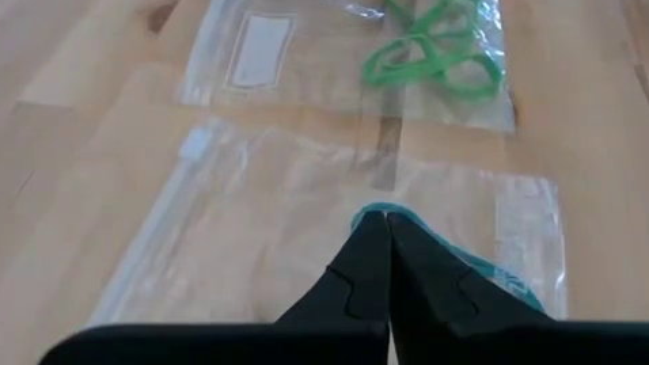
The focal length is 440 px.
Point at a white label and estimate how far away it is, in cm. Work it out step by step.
Pixel: (264, 35)
Endpoints: (237, 44), (283, 57)
Apparent span = √((283 − 237)² + (57 − 44)²) = 48 px
Real span ≈ 2.6 cm
Depth = focal length × real span / apparent span = 440 × 2.6 / 48 = 23.8 cm
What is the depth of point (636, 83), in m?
0.229
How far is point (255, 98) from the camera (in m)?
0.210
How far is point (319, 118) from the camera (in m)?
0.205
